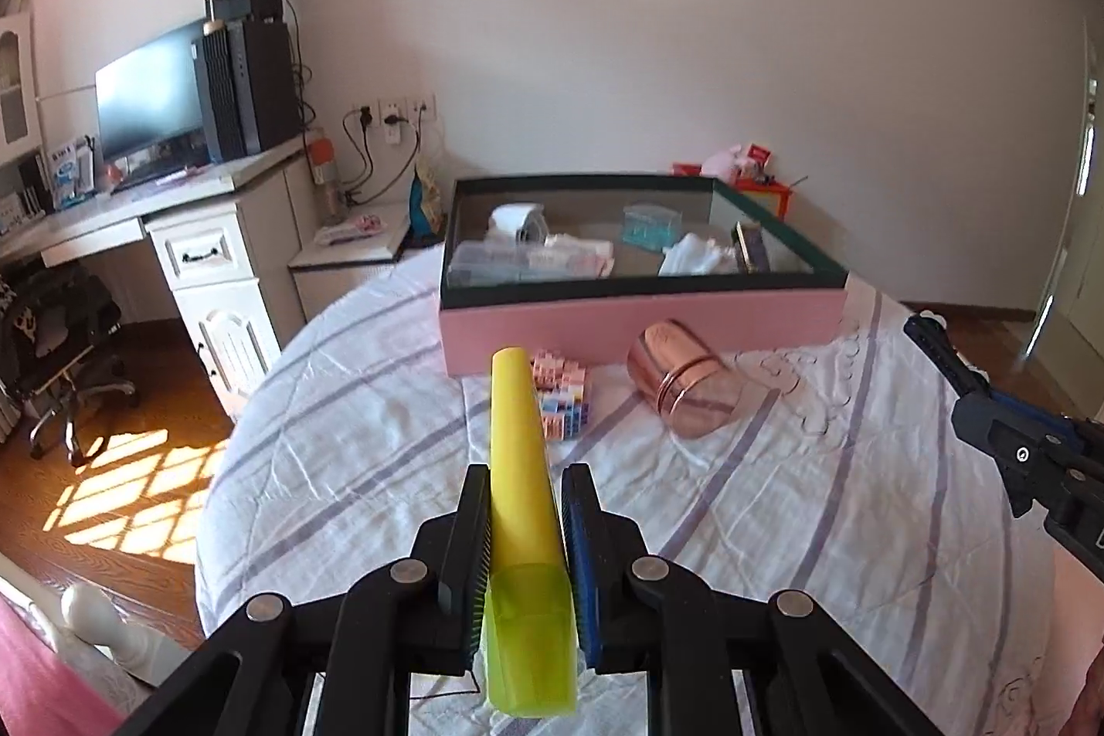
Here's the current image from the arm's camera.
> If the robot was trying to centre the white cloth at (844, 487), did its aim overshoot to the left? Answer in JSON.
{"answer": "yes"}
> Were the photo reflected across its vertical midline, where would the monitor end up, left or right? Answer in JSON.
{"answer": "right"}
